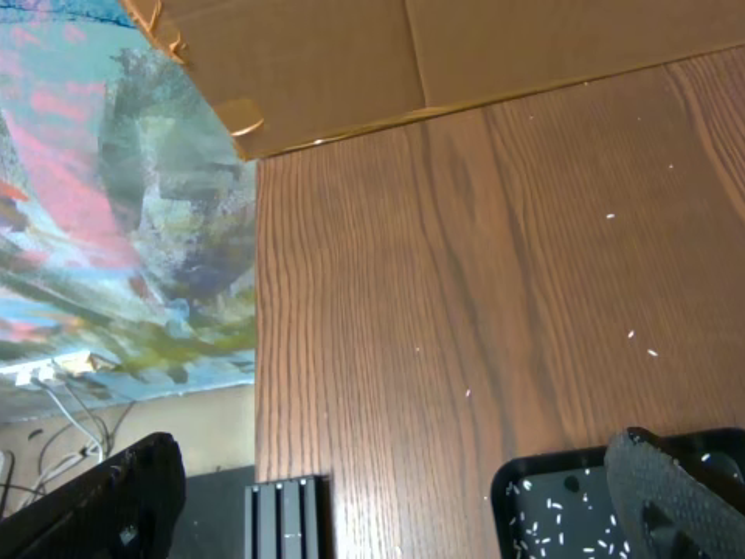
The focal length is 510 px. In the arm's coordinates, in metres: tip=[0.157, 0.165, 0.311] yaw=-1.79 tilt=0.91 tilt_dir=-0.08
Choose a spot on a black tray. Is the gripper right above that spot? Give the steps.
Black tray: at (554, 517)
Going straight down, the gripper lands at: (462, 505)
Gap right in the image ~ 0.066 m
Gap up in the image ~ -0.009 m
Image right, in the arm's axes = (cos(yaw), sin(yaw)) = (cos(-1.79), sin(-1.79)) = (-0.217, -0.976)
Image up, in the arm's axes = (-sin(yaw), cos(yaw)) = (0.976, -0.217)
Move = gap right * image right + gap up * image up = 0.066 * (-0.217, -0.976) + (-0.009) * (0.976, -0.217) = (-0.023, -0.062) m
Goal = tip + move = (0.157, 0.165) + (-0.023, -0.062) = (0.134, 0.103) m
Distance to move = sqrt((-0.023)**2 + (-0.062)**2) = 0.066 m
Lined up (within 0.02 m)? 0.066 >= 0.02, so no
